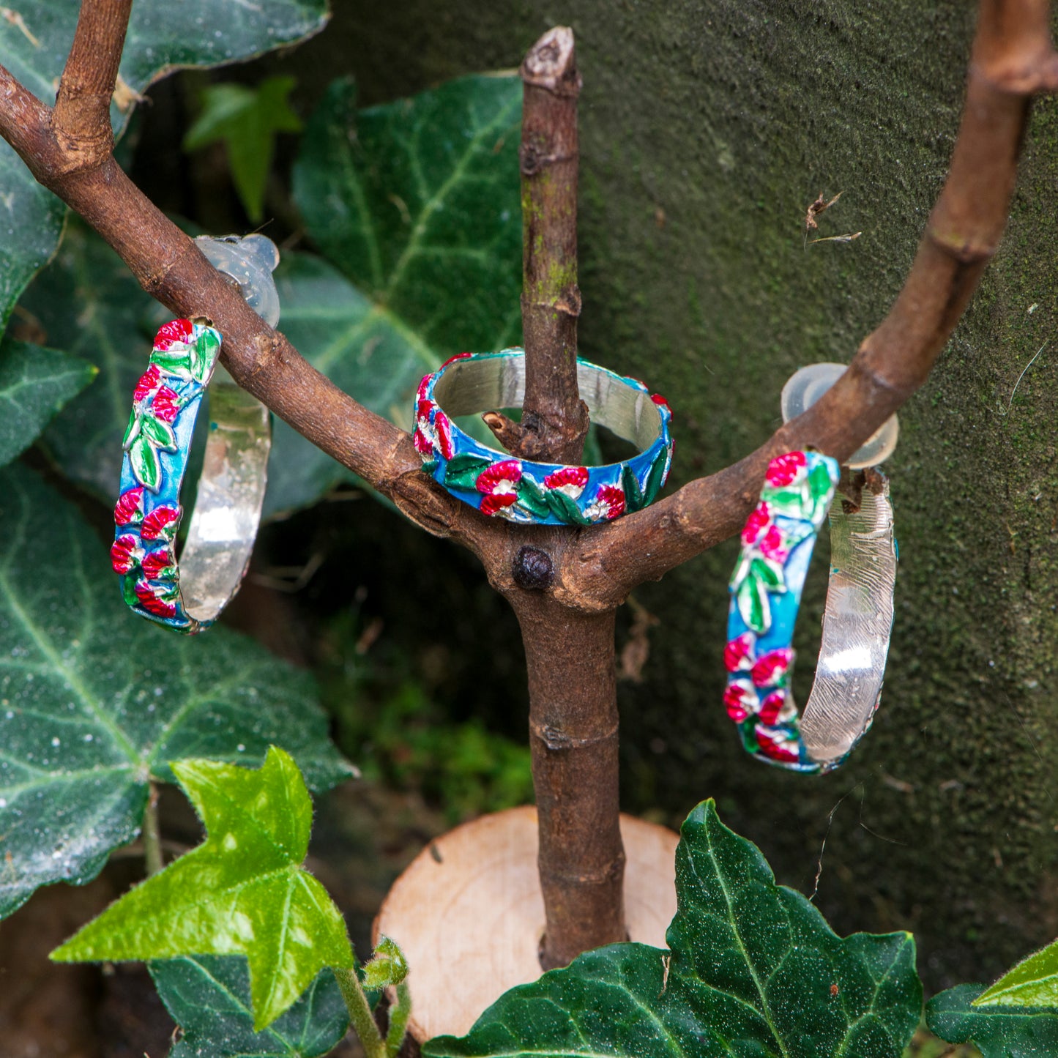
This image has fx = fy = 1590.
Prompt: Now determine: the cut wood stump at 501,912 or the green ivy leaf at 233,889, which is farther from the camera? Answer in a sentence.
Response: Comparing the cut wood stump at 501,912 with the green ivy leaf at 233,889, the object at greater depth is the cut wood stump.

Prompt: Tell me how wide the green ivy leaf at 233,889 is. Measure in inches. Answer in a sentence.
Response: Measured across, the green ivy leaf at 233,889 comes to 0.7 inches.

Prompt: What would the cut wood stump at 501,912 measure tip to tip? Measure in inches. Answer in a sentence.
Response: Measured along its longest side, the cut wood stump at 501,912 is about 1.2 inches.

Prompt: how far apart the cut wood stump at 501,912 and the green ivy leaf at 233,889
Measure in inches. Answer in a sentence.
Response: The green ivy leaf at 233,889 lies at a distance from the cut wood stump at 501,912 of about 1.8 inches.

